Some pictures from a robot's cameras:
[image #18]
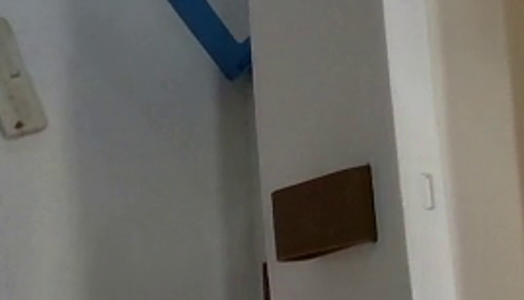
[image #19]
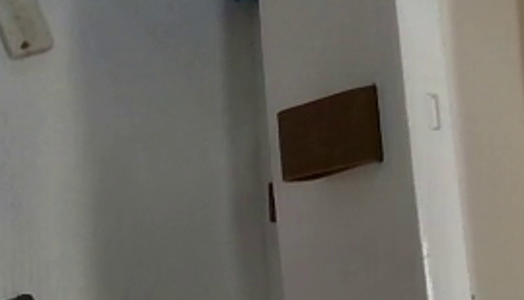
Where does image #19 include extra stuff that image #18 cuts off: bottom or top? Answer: bottom
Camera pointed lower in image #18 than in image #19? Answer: no
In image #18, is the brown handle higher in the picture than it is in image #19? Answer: no
